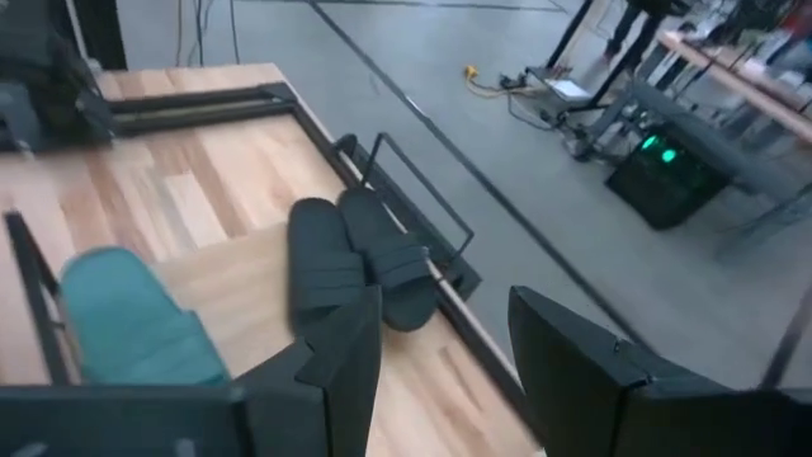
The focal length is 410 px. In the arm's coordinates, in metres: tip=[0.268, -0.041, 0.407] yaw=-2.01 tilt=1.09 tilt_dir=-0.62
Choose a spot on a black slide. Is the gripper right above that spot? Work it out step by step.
Black slide: pixel (396, 255)
Where the gripper would land: below the image
Error right in the image: about 0.092 m
Error up in the image: about 0.273 m
Image right, in the arm's axes = (cos(yaw), sin(yaw)) = (cos(-2.01), sin(-2.01)) = (-0.425, -0.905)
Image up, in the arm's axes = (-sin(yaw), cos(yaw)) = (0.905, -0.425)
Move = error right * image right + error up * image up = 0.092 * (-0.425, -0.905) + 0.273 * (0.905, -0.425) = (0.208, -0.199) m
New position = tip + move = (0.268, -0.041) + (0.208, -0.199) = (0.476, -0.240) m
Length of the move = sqrt(0.208^2 + (-0.199)^2) = 0.288 m
Lined up (within 0.02 m)? 0.288 >= 0.02, so no
